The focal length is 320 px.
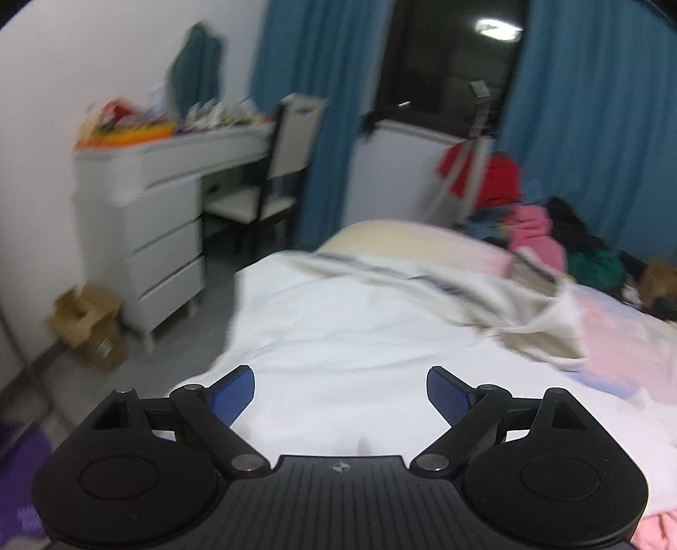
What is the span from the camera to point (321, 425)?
27.4cm

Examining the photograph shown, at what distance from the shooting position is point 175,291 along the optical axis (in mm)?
1134

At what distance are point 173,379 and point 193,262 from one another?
479 mm

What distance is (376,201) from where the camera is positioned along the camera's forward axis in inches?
75.18

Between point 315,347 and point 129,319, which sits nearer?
point 315,347

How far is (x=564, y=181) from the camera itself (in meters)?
1.423

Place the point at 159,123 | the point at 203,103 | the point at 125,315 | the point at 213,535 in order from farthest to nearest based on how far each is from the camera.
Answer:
1. the point at 203,103
2. the point at 125,315
3. the point at 159,123
4. the point at 213,535

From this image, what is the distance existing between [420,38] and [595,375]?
1973 mm

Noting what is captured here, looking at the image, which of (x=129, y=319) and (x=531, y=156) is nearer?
(x=129, y=319)

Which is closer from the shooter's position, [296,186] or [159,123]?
[159,123]

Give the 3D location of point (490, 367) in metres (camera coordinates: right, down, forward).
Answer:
(0.199, 0.099, 0.381)

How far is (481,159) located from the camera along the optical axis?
1.105 meters

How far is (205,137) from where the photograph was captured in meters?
0.999

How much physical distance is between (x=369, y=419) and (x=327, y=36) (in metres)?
1.961

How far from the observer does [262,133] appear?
1.348m

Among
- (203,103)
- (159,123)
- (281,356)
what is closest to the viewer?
(281,356)

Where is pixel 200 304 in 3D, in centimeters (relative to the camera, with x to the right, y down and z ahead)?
(-67.9, 5.4, 141.4)

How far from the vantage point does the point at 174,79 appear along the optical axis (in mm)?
1017

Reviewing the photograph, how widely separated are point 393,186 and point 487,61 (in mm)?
1034

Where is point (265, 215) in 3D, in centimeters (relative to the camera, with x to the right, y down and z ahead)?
(-34.5, -35.6, 137.8)

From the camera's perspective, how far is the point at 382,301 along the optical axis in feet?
1.577

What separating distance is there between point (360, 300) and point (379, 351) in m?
0.128

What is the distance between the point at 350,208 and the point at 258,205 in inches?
33.22
